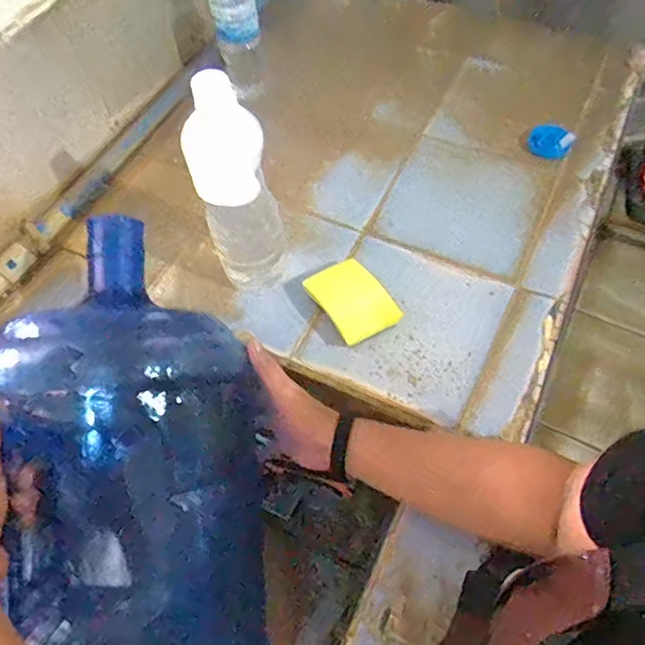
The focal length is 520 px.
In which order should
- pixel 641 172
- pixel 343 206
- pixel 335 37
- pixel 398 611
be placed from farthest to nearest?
pixel 641 172 > pixel 335 37 > pixel 343 206 > pixel 398 611

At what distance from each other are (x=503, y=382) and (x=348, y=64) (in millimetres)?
842

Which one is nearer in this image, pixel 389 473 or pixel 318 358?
pixel 389 473

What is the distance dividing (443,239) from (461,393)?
292mm

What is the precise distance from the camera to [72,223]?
68.9 centimetres

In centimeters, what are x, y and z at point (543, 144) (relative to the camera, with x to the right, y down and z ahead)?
(30.5, -24.7, 72.5)

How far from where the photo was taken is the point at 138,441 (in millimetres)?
434

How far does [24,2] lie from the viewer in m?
0.578

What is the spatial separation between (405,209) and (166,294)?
358mm

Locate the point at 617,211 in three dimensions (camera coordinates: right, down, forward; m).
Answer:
(0.893, -0.335, 1.587)

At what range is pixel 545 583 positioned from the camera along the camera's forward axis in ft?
1.226

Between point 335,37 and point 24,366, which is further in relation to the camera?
point 335,37

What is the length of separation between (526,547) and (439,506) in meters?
0.072

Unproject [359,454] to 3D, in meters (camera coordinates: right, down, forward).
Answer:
(0.034, 0.120, 0.477)

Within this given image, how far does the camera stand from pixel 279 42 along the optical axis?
3.813ft

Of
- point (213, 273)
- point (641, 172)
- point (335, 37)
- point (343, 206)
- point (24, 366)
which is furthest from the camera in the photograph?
point (641, 172)

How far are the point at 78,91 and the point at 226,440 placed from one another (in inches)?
19.99

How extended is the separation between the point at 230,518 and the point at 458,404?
25.5 centimetres

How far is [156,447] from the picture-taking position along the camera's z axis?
44.2 cm

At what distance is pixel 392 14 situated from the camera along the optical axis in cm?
95.6

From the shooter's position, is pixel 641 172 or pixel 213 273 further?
pixel 641 172

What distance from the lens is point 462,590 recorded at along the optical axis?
44.3 centimetres

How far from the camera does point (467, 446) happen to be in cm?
45.1
